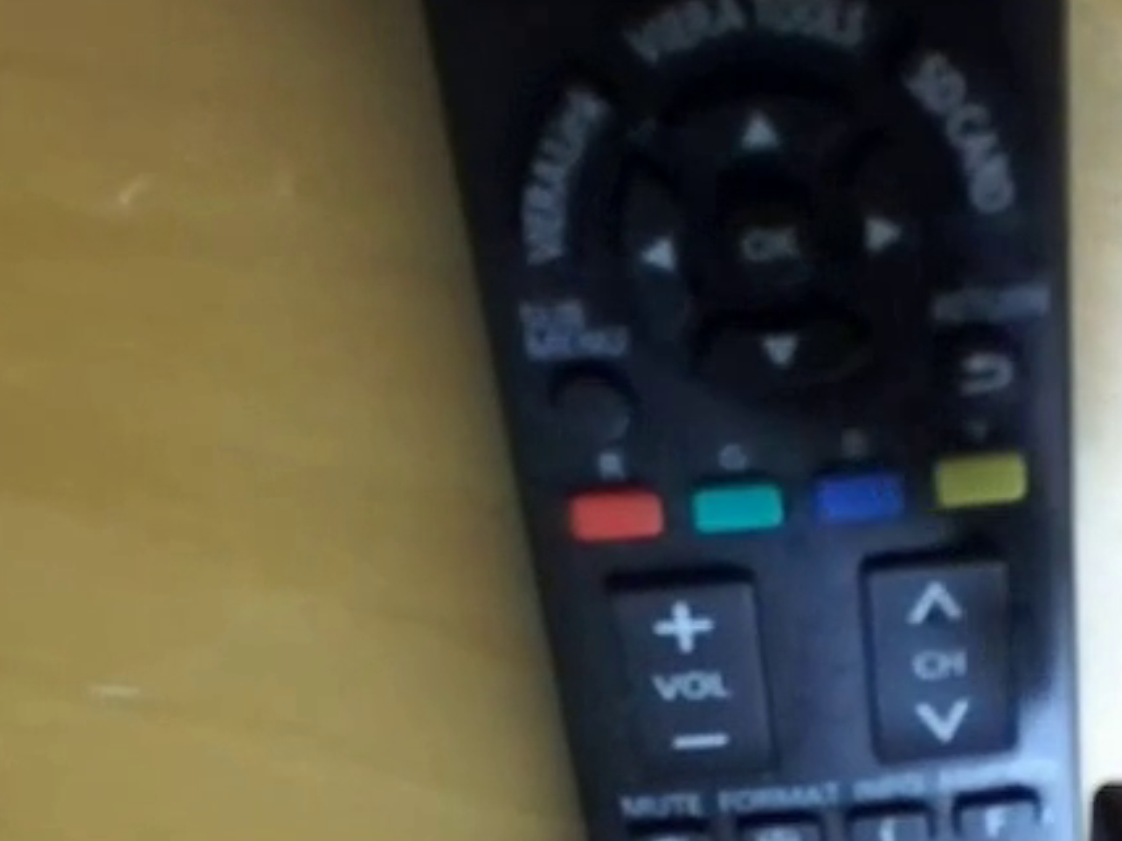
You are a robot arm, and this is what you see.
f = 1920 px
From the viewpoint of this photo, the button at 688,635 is 0.178 m away.
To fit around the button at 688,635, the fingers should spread 0.013 m.
